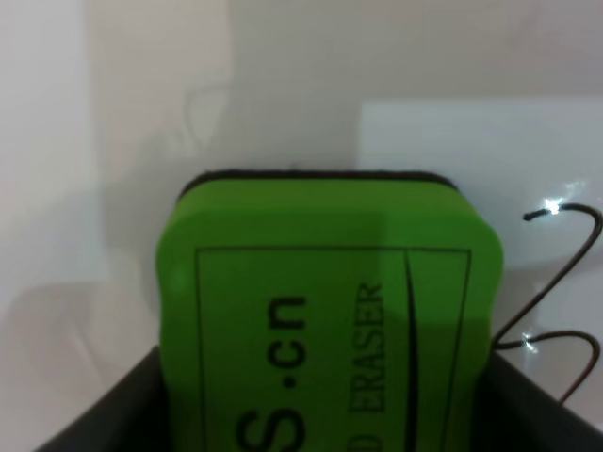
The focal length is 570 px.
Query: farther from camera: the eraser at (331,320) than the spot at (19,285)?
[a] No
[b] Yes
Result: a
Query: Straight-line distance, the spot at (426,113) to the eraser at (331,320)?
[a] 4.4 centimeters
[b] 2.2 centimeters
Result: a
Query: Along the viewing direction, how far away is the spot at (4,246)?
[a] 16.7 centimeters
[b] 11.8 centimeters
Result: b
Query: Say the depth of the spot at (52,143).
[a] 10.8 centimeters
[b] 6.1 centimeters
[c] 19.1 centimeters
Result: a
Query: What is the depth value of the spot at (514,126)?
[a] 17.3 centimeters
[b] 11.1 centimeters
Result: b
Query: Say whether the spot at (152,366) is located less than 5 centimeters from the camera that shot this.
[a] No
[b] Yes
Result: a
